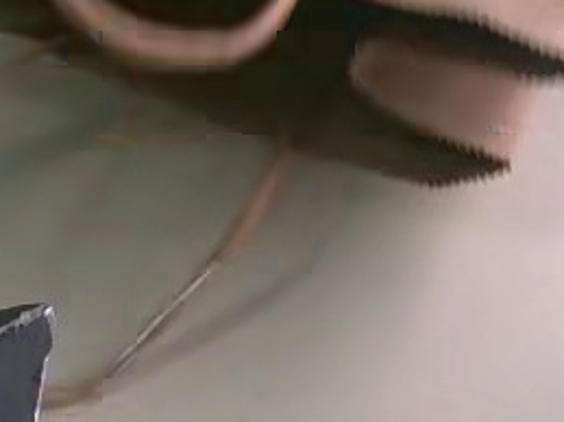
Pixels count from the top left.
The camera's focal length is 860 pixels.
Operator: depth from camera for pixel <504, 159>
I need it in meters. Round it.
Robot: 0.22 m
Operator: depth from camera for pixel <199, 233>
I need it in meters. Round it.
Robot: 0.23 m
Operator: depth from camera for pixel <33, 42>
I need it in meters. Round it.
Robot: 0.27 m
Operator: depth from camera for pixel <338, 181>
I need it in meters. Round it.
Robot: 0.23 m
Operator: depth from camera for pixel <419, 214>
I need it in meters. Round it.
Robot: 0.23 m
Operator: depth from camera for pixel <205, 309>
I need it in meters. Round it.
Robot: 0.22 m
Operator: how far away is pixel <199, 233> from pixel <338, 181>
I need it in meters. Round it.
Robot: 0.04 m
